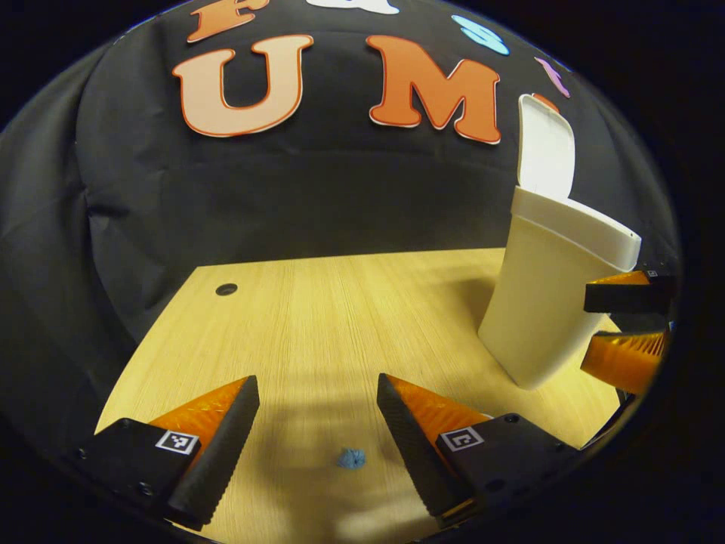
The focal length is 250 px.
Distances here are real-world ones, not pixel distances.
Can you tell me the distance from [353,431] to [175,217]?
0.605m

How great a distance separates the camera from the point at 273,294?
1.618 feet

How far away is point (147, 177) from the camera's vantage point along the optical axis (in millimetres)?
348

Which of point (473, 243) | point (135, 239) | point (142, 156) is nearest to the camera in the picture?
point (142, 156)

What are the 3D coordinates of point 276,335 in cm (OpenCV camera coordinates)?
(-14.8, 12.7, 39.3)

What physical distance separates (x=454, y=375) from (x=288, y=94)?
637 mm

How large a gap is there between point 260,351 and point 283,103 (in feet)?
1.773

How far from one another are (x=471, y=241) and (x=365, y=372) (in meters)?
0.538

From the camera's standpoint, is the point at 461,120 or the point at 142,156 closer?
the point at 142,156

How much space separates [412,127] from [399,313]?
0.460 meters

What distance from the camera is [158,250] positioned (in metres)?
0.454

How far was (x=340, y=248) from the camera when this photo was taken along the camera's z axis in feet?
2.008

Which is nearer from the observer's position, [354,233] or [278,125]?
[278,125]

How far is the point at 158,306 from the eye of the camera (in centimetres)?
47.9

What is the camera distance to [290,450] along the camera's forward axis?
198mm

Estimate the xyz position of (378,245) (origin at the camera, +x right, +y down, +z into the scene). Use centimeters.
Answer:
(4.4, -7.9, 62.8)

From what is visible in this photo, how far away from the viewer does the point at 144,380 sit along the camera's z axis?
0.786 ft

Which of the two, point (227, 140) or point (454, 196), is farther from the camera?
point (454, 196)

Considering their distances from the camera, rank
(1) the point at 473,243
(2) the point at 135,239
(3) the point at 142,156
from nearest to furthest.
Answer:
(3) the point at 142,156
(2) the point at 135,239
(1) the point at 473,243

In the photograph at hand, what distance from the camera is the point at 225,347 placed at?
349 millimetres

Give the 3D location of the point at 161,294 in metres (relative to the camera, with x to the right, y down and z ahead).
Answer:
(-0.536, 0.068, 0.485)

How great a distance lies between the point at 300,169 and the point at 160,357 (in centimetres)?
51.2

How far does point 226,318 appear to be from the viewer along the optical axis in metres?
0.414
